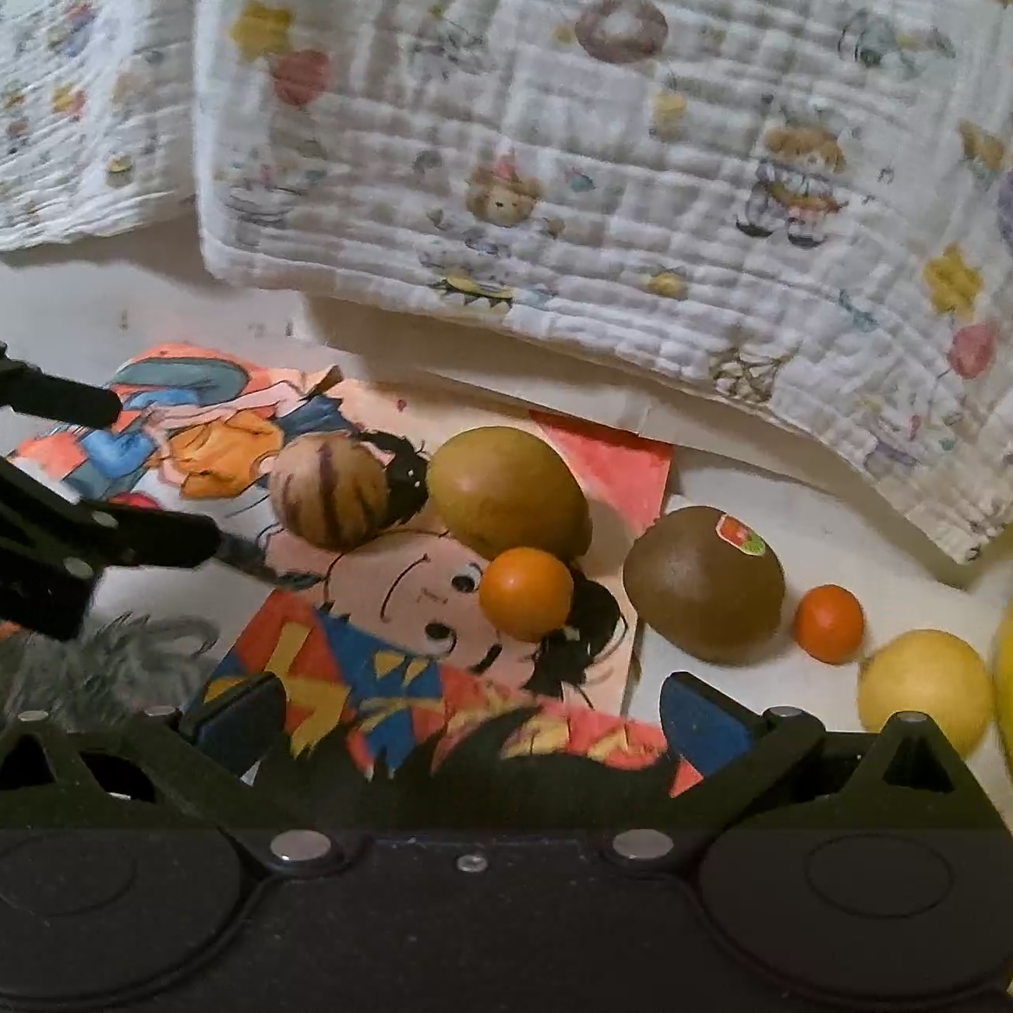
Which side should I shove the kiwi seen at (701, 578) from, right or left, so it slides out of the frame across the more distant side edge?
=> right
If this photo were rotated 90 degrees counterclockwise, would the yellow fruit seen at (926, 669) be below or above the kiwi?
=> above
